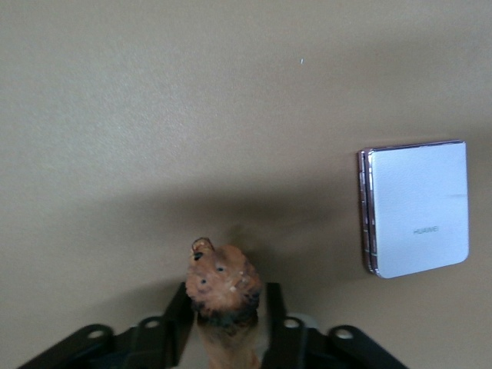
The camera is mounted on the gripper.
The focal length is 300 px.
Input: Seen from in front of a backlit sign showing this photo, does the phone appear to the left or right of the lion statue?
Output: Right.
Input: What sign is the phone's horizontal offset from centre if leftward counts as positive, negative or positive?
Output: Negative.
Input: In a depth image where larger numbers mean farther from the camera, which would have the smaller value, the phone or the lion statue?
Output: The lion statue.
